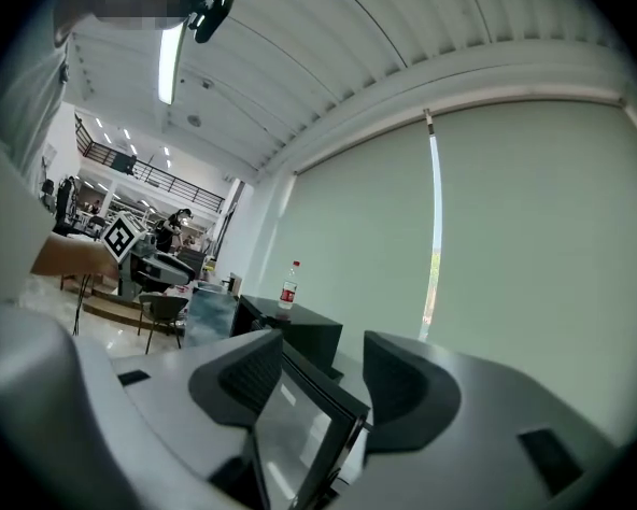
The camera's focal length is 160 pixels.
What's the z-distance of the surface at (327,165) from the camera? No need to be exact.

Around 66 inches.

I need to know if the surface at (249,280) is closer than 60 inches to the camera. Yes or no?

No.

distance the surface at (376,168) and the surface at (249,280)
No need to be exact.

Around 70 inches.

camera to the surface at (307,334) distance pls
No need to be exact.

Around 22 inches.

